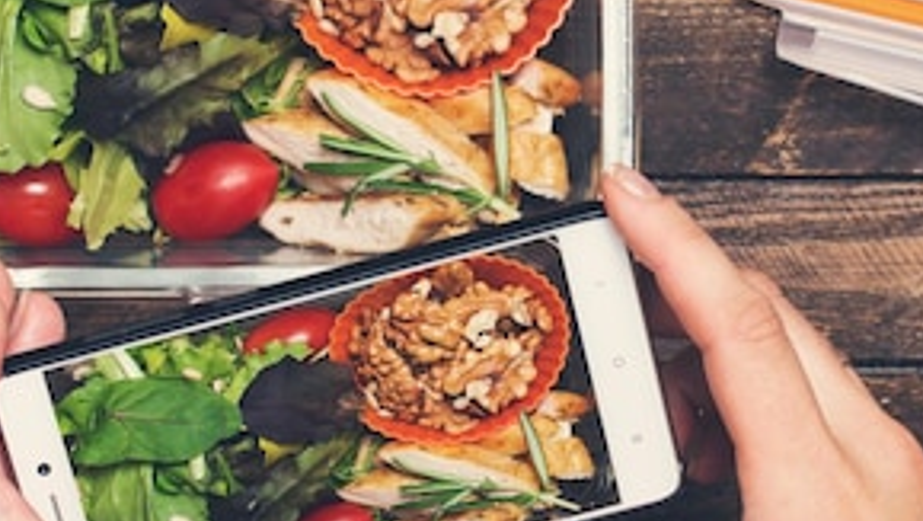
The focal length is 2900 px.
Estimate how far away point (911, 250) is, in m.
0.73
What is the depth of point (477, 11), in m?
0.67
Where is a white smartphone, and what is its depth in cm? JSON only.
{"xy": [346, 423], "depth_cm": 66.4}
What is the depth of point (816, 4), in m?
0.72
